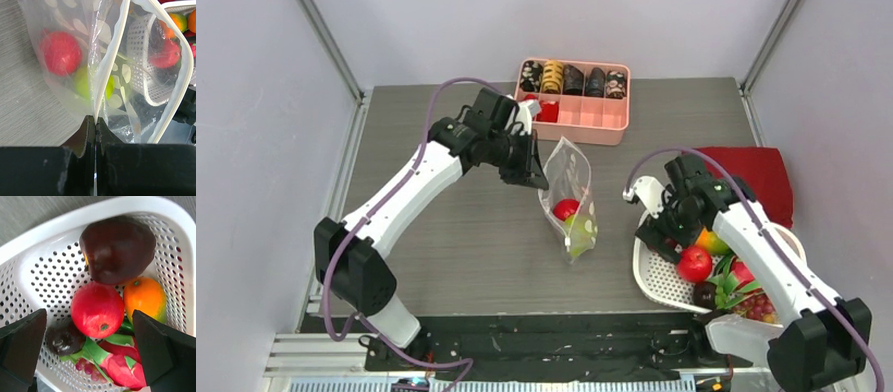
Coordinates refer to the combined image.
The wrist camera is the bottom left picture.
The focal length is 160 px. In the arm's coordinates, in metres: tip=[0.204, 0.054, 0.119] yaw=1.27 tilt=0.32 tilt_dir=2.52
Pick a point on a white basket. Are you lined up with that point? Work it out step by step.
White basket: at (20, 276)
Spot straight below the gripper: (82, 266)
Offset right in the image ≈ -0.090 m
Offset up in the image ≈ -0.011 m
Image right, in the arm's axes = (cos(yaw), sin(yaw)) = (cos(1.27), sin(1.27)) = (0.296, 0.955)
Image up, in the arm's axes = (-sin(yaw), cos(yaw)) = (-0.955, 0.296)
Move = offset right * image right + offset up * image up = -0.090 * (0.296, 0.955) + (-0.011) * (-0.955, 0.296) = (-0.016, -0.089) m
Target = tip + move = (0.204, 0.054) + (-0.016, -0.089) = (0.188, -0.035) m
Length of the move = sqrt((-0.016)^2 + (-0.089)^2) = 0.090 m
Lined up (within 0.02 m)? 0.090 >= 0.02, so no
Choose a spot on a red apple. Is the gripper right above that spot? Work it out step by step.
Red apple: at (97, 309)
Spot straight below the gripper: (82, 266)
Offset right in the image ≈ 0.015 m
Offset up in the image ≈ -0.035 m
Image right, in the arm's axes = (cos(yaw), sin(yaw)) = (cos(1.27), sin(1.27)) = (0.296, 0.955)
Image up, in the arm's axes = (-sin(yaw), cos(yaw)) = (-0.955, 0.296)
Move = offset right * image right + offset up * image up = 0.015 * (0.296, 0.955) + (-0.035) * (-0.955, 0.296) = (0.038, 0.004) m
Target = tip + move = (0.204, 0.054) + (0.038, 0.004) = (0.242, 0.058) m
Length of the move = sqrt(0.038^2 + 0.004^2) = 0.038 m
Lined up (within 0.02 m)? 0.038 >= 0.02, so no
